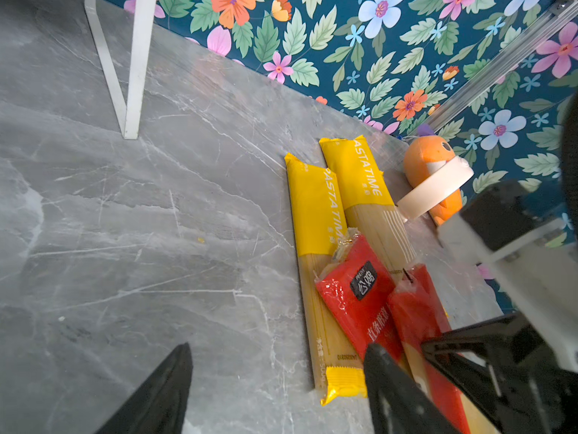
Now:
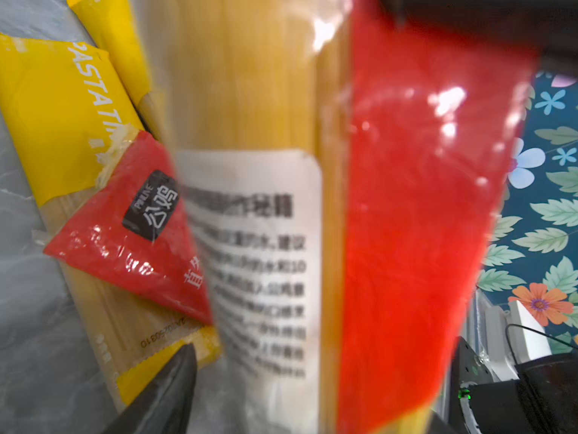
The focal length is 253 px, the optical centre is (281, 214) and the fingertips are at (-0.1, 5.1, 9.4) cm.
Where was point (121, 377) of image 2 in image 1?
[326, 368]
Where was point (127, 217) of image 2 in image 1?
[351, 283]
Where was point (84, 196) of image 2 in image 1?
[324, 259]
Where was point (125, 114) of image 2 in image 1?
[341, 215]
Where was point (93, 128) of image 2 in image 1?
[329, 220]
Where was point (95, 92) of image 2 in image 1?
[332, 199]
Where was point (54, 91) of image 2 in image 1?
[316, 195]
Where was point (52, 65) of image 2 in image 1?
[316, 181]
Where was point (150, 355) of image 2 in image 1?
[341, 366]
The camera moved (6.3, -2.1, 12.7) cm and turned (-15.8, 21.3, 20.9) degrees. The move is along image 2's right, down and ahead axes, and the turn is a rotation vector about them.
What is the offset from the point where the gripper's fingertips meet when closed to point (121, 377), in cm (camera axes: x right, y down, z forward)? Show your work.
In image 1: (326, 368)
Lens distortion: small
Corrected for the turn = (326, 368) rotated by (15.8, -21.3, -20.9) degrees = (266, 276)
Shift in x = 266 - 121 = 145 px
Pixels from centre = 266 - 281 = -15 px
Depth = (focal length × move right - pixels from centre × move ahead) / shift = (253 × 6.3 - (-15) × 12.7) / 145 = (1593.9 - (-190.5)) / 145 = 1784.4 / 145 = 12.3 cm
Right of the camera ≈ -7.7 cm
Down from the camera ≈ 7.4 cm
From the fingertips = (right, down, depth) - fingertips = (-7.7, 7.4, 12.3) - (-0.1, 5.1, 9.4) = (-7.6, 2.3, 2.9) cm
Is that point where the fingertips would close? no
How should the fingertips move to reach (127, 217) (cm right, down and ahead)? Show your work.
In image 1: (351, 283)
Lens distortion: small
Corrected for the turn = (351, 283) rotated by (15.8, -21.3, -20.9) degrees = (262, 200)
Shift in x = 262 - 127 = 135 px
Pixels from centre = 262 - 281 = -19 px
Depth = (focal length × move right - pixels from centre × move ahead) / shift = (253 × 6.3 - (-19) × 12.7) / 135 = (1593.9 - (-241.3)) / 135 = 1835.2 / 135 = 13.6 cm
Right of the camera = (x - centre x) × depth / focal length = (127 - 281) × 13.6 / 253 = -8.3 cm
Down from the camera = (y - centre y) × depth / focal length = (217 - 214) × 13.6 / 253 = 0.2 cm
From the fingertips = (right, down, depth) - fingertips = (-8.3, 0.2, 13.6) - (-0.1, 5.1, 9.4) = (-8.2, -4.9, 4.2) cm
Is that point where the fingertips would close? no
